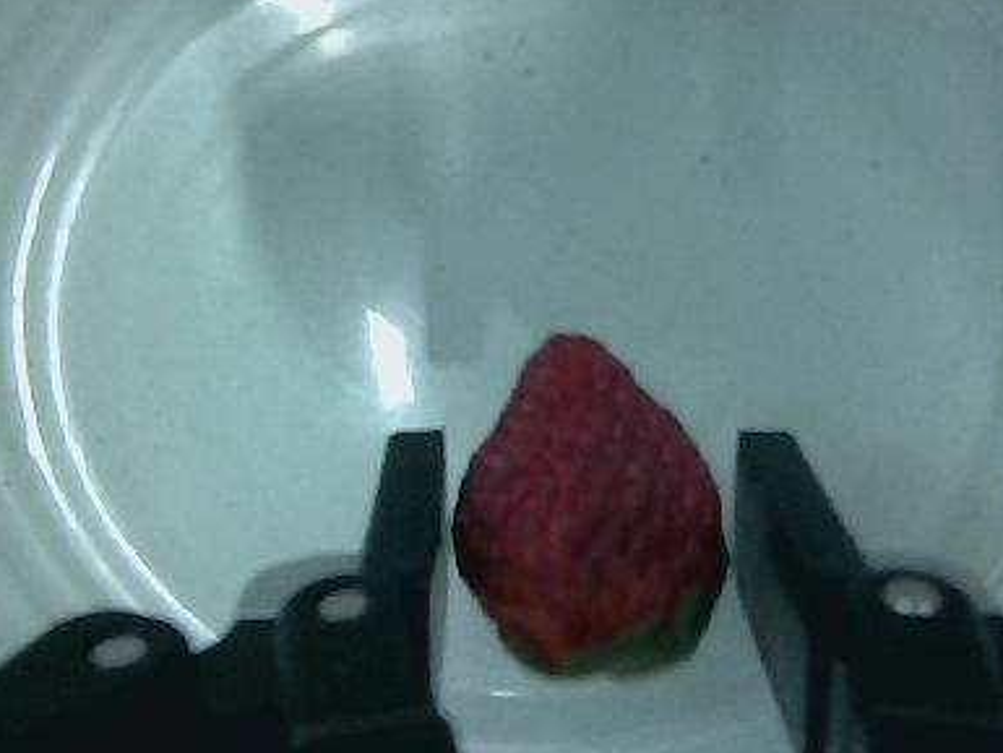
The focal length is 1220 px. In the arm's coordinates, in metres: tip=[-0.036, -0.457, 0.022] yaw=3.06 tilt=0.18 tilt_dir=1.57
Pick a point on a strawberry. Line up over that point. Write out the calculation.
Strawberry: pixel (587, 538)
Going straight down, the gripper lands at: (595, 509)
Error right in the picture ≈ -0.002 m
Error up in the picture ≈ 0.013 m (measured in the arm's xy plane; from this camera angle, the point appears below the landing spot)
Picture right, in the arm's axes = (cos(yaw), sin(yaw)) = (cos(3.06), sin(3.06)) = (-0.997, 0.082)
Picture up, in the arm's axes = (-sin(yaw), cos(yaw)) = (-0.082, -0.997)
Move = error right · picture right + error up · picture up = -0.002 · (-0.997, 0.082) + 0.013 · (-0.082, -0.997) = (0.001, -0.013) m
Goal = tip + move = (-0.036, -0.457) + (0.001, -0.013) = (-0.035, -0.470) m
Length of the move = √(0.001² + (-0.013)²) = 0.013 m
Lined up before moving (within 0.02 m)? 0.013 < 0.02, so yes
